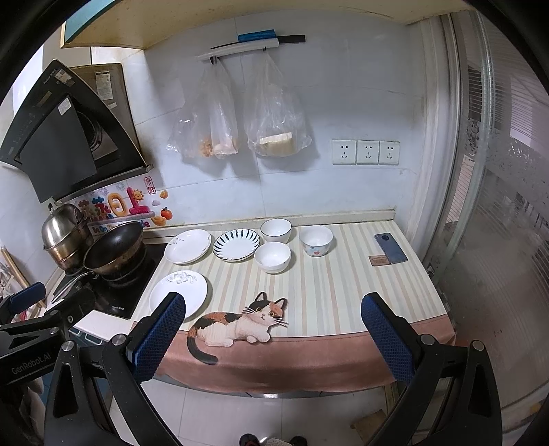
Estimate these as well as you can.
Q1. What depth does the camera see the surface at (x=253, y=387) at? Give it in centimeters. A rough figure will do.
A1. 46

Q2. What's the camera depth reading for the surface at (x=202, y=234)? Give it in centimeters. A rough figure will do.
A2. 85

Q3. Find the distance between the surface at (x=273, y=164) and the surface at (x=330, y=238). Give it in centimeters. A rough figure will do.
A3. 32

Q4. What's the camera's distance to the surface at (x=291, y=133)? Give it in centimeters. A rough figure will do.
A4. 55

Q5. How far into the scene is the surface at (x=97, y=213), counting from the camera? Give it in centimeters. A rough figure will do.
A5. 84

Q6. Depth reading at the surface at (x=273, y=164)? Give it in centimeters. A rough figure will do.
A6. 70

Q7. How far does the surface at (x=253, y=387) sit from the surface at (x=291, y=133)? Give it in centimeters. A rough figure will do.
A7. 70

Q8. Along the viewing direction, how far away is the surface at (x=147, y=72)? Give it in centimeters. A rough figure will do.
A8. 47

